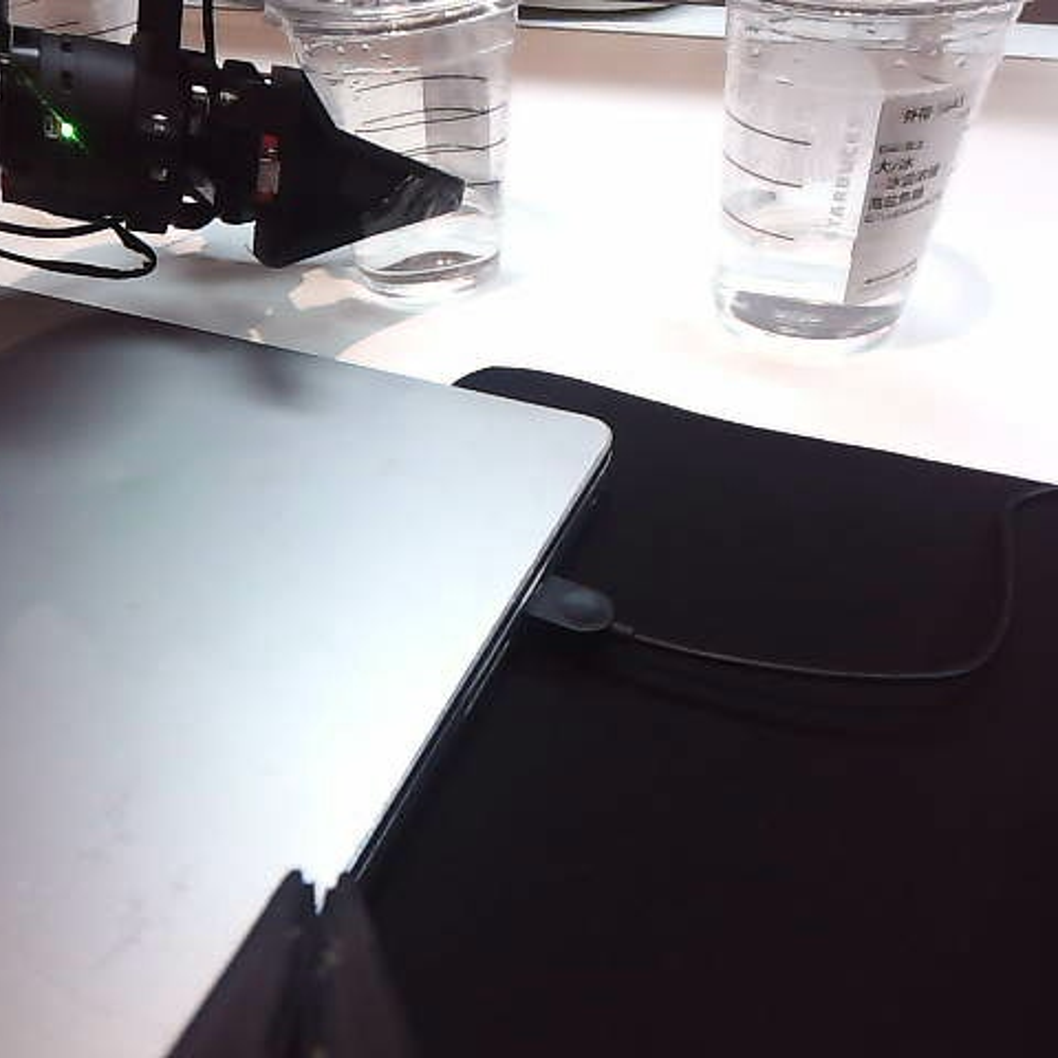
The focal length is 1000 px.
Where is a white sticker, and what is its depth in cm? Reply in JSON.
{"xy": [922, 122], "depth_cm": 29.5}
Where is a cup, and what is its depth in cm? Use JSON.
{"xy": [854, 98], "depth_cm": 29.4}
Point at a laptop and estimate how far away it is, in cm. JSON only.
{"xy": [104, 611], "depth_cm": 24.4}
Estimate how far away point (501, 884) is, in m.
0.202
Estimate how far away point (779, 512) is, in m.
0.283
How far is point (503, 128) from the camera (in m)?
0.382
